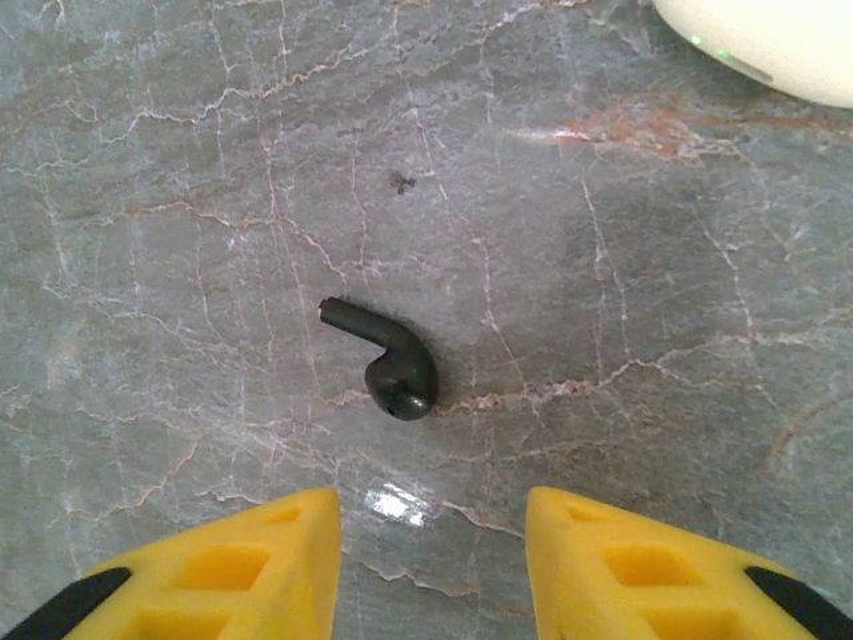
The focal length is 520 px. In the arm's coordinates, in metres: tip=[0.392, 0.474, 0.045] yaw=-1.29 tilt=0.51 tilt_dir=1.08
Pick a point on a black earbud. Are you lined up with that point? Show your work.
Black earbud: at (401, 379)
Going straight down, the gripper lands at: (468, 471)
Gap right in the picture ≈ -0.011 m
Gap up in the picture ≈ 0.021 m
Picture right, in the arm's axes = (cos(yaw), sin(yaw)) = (cos(-1.29), sin(-1.29)) = (0.277, -0.961)
Picture up, in the arm's axes = (-sin(yaw), cos(yaw)) = (0.961, 0.277)
Move = gap right × picture right + gap up × picture up = -0.011 × (0.277, -0.961) + 0.021 × (0.961, 0.277) = (0.017, 0.016) m
Target = tip + move = (0.392, 0.474) + (0.017, 0.016) = (0.409, 0.490) m
Length of the move = √(0.017² + 0.016²) = 0.023 m
Lined up (within 0.02 m)? 0.023 ≥ 0.02, so no
